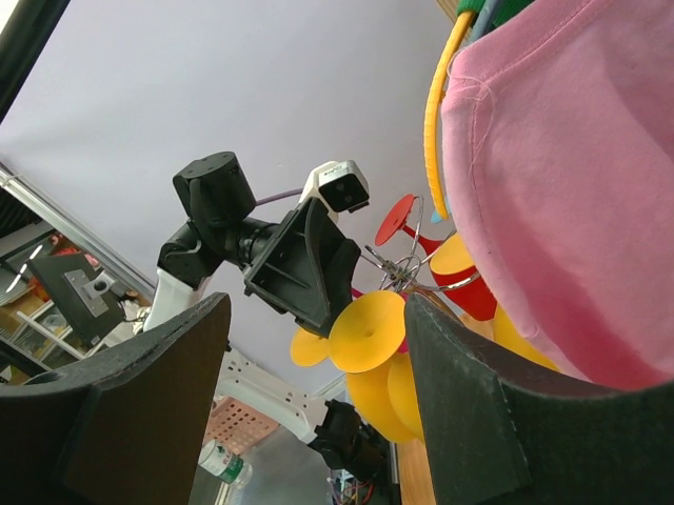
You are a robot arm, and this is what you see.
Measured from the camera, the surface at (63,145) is 0.831 m away.
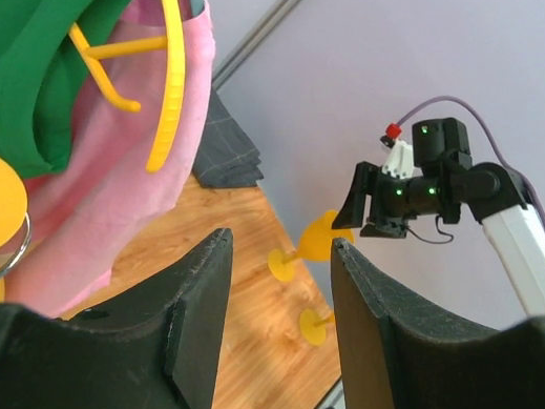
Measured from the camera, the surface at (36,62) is 0.231 m away.
